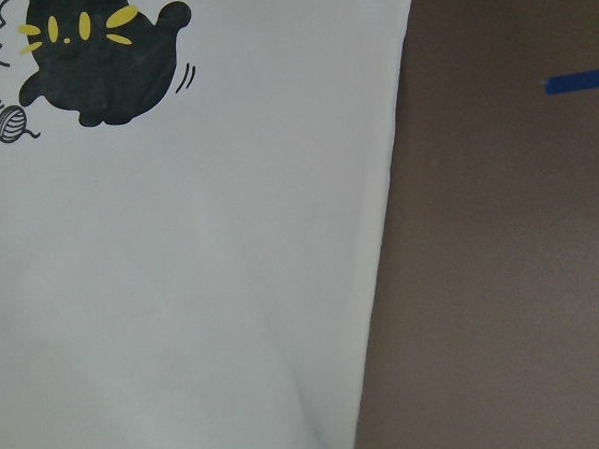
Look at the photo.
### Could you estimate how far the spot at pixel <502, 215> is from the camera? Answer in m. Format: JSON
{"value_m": 0.32}

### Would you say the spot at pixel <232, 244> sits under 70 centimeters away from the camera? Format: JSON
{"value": true}

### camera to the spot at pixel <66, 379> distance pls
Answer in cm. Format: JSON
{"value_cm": 34}

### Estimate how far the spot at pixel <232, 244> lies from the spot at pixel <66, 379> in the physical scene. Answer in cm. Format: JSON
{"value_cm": 15}

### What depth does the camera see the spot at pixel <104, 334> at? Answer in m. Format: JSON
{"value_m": 0.34}

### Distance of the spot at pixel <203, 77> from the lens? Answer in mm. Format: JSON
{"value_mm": 346}

